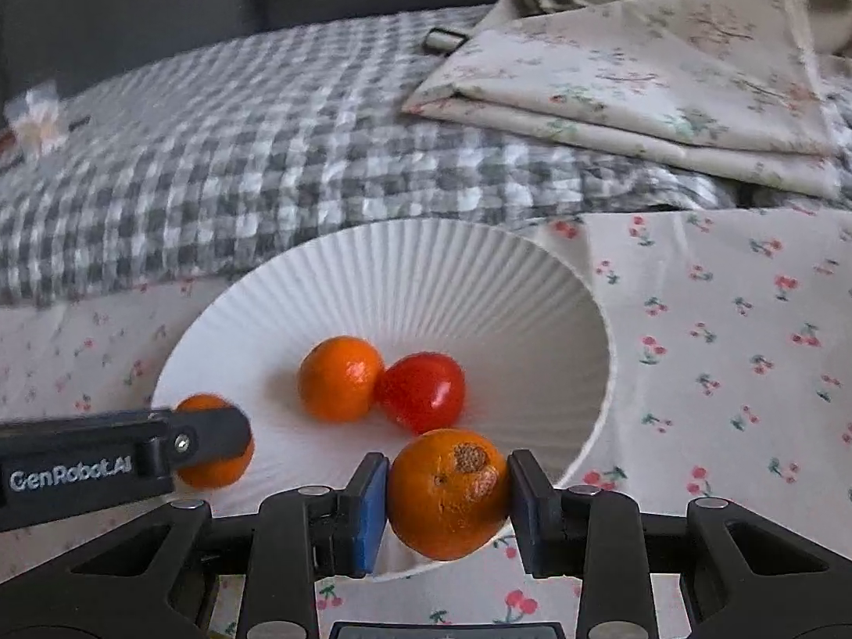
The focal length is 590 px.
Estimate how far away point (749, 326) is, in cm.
27.4
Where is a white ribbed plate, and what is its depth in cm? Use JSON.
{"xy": [476, 294], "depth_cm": 30.1}
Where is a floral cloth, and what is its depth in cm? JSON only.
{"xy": [706, 82], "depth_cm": 39.1}
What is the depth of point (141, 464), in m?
0.13
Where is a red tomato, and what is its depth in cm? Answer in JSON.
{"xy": [419, 393], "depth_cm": 24.9}
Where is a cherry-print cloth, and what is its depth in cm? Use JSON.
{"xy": [801, 371], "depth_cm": 24.4}
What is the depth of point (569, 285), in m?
0.27
